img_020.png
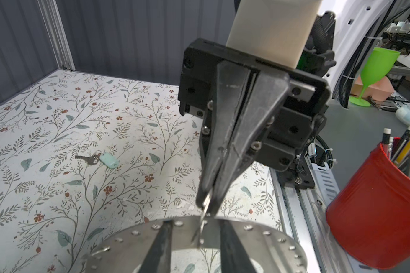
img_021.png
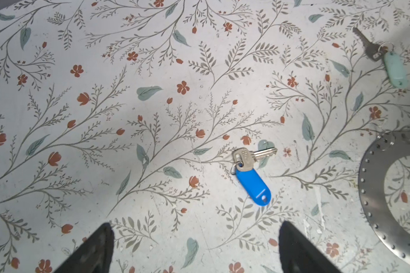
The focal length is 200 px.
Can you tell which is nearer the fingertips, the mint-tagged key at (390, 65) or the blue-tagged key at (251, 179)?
The blue-tagged key.
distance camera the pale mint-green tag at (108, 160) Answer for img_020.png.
41.9 cm.
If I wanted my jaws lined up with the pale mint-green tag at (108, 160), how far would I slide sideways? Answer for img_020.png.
Left: 17.7 cm.
